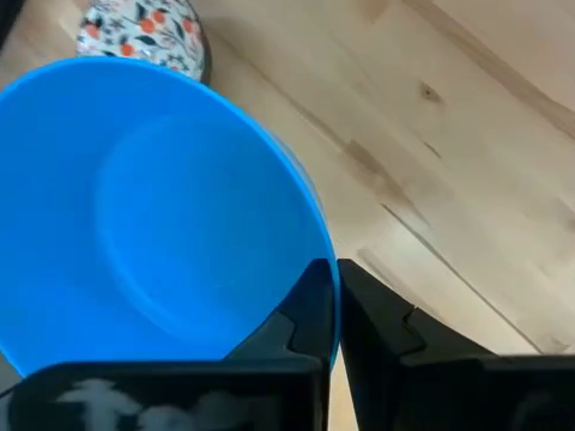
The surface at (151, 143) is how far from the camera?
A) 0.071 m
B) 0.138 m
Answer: B
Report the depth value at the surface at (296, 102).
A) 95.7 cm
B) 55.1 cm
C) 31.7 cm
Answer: C
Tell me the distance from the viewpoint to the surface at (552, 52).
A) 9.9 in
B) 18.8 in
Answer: A
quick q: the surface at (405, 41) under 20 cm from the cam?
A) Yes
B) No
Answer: B
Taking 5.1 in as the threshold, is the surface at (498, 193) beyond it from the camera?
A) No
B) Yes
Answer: B
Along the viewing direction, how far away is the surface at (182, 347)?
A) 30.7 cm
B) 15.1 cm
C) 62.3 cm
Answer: B
